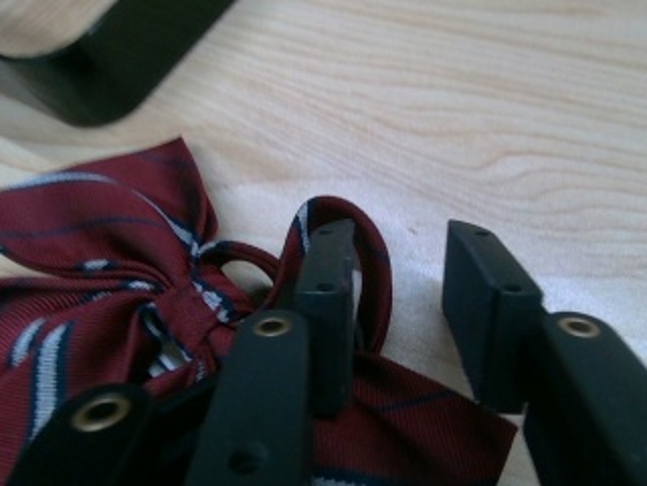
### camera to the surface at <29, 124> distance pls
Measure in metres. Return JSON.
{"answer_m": 0.158}

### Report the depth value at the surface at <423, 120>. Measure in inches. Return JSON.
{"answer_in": 5.4}

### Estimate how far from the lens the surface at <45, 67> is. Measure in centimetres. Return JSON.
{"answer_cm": 12.8}

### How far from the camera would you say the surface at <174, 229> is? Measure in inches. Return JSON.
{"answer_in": 3.9}

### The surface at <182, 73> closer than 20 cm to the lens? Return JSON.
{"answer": true}

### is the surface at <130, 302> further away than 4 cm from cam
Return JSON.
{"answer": true}

